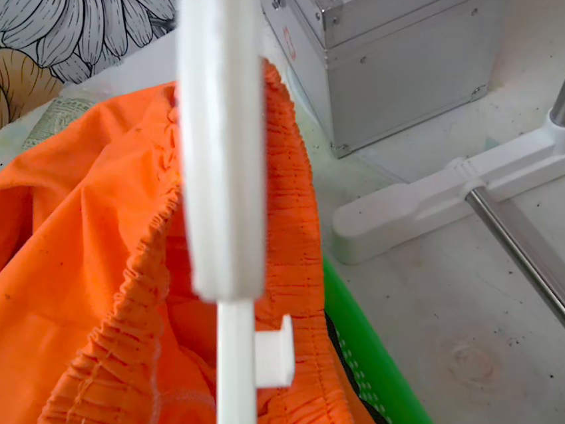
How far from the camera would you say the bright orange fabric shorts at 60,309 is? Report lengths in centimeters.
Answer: 22.4
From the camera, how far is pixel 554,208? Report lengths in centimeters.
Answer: 40.6
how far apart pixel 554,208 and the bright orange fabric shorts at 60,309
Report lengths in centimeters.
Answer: 39.4
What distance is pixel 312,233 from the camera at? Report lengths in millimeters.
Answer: 153
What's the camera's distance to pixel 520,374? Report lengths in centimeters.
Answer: 34.7
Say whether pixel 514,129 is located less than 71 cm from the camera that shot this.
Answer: Yes
